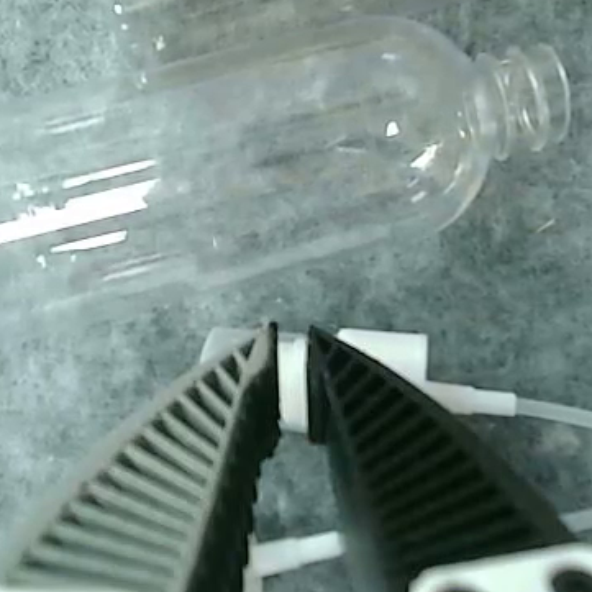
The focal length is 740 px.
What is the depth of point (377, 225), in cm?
14.5
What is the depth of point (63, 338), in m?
0.148
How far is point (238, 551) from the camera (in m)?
0.101
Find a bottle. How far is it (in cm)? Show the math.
Location: (309, 146)
Edges: (214, 55), (269, 269)
Size in pixels = sqrt((269 - 214)^2 + (269 - 55)^2) = 221 px
True size ≈ 4.7 cm
Depth = focal length * true size / size in pixels = 740 * 4.7 / 221 = 15.7 cm
